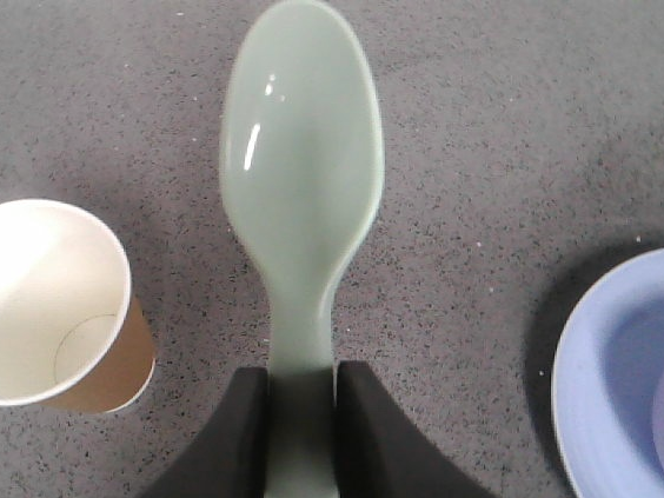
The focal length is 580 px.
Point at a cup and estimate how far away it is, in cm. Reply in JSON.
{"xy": [41, 323], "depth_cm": 31.4}
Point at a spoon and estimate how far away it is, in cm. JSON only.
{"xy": [300, 134], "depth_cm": 15.9}
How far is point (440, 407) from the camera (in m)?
0.348
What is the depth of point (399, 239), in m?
0.393
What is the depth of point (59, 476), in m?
0.327
